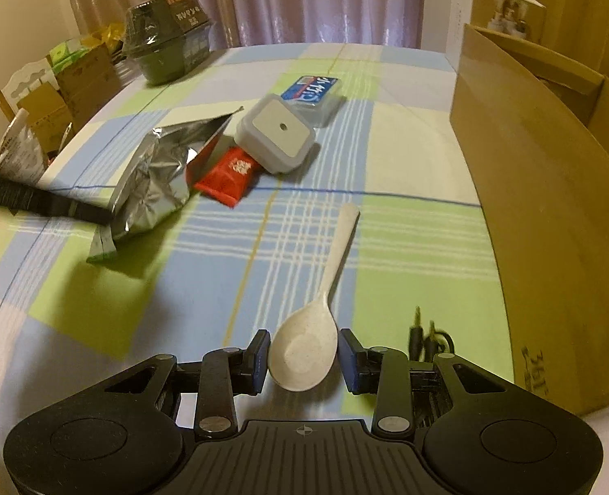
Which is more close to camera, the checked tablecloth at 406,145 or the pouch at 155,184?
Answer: Pretty sure it's the pouch.
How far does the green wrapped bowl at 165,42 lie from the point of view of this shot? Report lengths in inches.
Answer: The depth is 15.4 inches.
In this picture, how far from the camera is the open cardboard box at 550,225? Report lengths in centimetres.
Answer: I'd say 12.4 centimetres.
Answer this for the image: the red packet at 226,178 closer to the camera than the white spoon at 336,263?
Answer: no
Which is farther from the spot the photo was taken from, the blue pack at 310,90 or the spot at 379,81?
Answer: The spot at 379,81 sits farther back.
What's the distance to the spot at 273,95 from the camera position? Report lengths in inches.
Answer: It's about 10.2 inches away.
